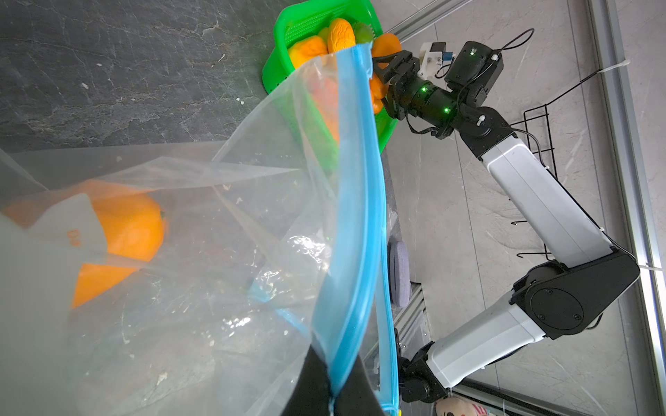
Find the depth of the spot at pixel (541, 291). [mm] I'd estimate 308 millimetres.
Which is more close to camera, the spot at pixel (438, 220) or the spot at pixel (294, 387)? That's the spot at pixel (294, 387).
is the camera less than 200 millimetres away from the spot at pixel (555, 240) No
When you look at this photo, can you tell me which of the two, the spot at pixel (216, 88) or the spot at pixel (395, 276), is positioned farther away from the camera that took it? The spot at pixel (395, 276) is further away.
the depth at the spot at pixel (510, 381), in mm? That's 657 millimetres.
